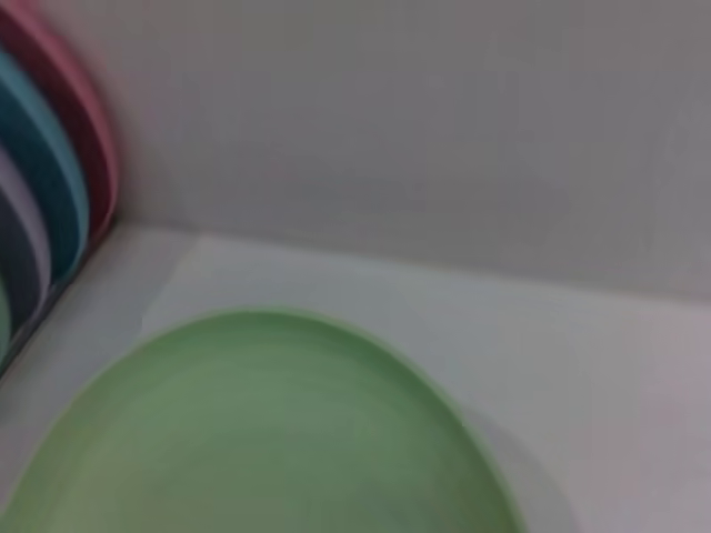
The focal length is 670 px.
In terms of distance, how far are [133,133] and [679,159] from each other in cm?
28.2

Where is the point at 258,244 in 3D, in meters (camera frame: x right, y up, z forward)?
(-0.065, 0.014, 0.414)

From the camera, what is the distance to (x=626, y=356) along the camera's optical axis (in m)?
0.321

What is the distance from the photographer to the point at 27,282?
1.131 ft

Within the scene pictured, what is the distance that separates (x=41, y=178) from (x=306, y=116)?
0.446 feet

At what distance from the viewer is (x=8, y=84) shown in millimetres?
313

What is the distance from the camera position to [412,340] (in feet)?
1.131

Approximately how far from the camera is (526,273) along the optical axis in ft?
1.184

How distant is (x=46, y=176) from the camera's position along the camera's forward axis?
1.116 ft

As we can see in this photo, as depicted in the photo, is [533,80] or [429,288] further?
[429,288]

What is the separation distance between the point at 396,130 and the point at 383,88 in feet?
0.075

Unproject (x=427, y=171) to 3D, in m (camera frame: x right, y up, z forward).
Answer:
(0.032, 0.048, 0.335)

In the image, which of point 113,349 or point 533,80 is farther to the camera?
point 113,349

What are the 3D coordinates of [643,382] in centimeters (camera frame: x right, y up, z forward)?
(12.8, -5.2, 31.0)

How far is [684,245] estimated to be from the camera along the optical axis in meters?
0.317

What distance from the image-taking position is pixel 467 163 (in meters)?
0.324

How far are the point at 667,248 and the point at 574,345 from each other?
6.3cm

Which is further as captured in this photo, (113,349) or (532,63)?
(113,349)

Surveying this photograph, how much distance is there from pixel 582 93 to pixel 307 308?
0.179 meters

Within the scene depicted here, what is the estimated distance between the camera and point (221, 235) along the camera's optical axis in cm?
42.5

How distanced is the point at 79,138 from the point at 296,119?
0.388ft
